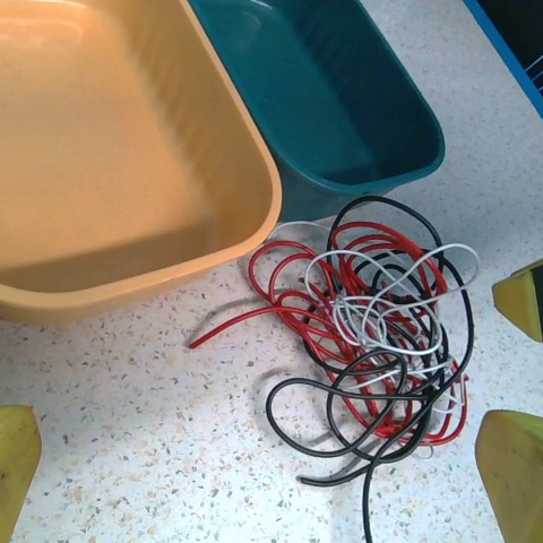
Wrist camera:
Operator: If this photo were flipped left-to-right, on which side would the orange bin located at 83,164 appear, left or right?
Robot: right
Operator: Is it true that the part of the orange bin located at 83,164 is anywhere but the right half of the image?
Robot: yes
